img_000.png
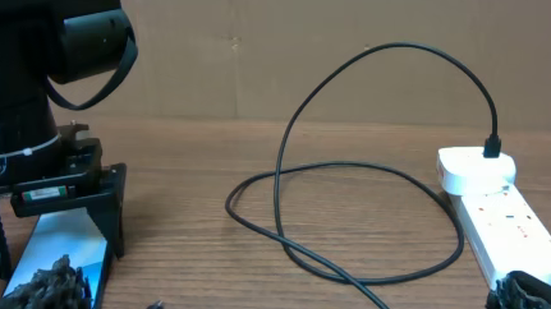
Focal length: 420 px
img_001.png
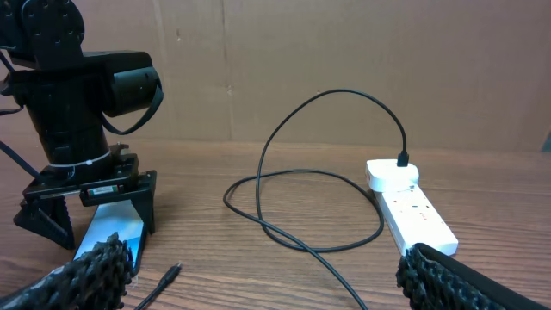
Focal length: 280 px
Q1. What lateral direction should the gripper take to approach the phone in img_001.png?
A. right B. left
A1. B.

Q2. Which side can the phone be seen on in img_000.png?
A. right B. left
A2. B.

